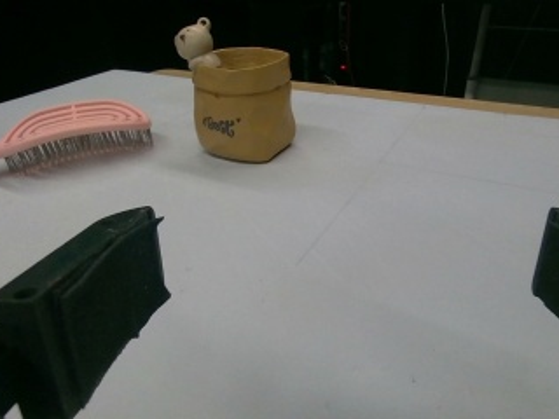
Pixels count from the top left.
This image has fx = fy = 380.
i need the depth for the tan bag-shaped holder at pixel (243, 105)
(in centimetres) 28.4 centimeters
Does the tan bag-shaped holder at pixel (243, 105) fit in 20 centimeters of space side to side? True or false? True
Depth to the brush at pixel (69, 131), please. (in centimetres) 31.3 centimeters
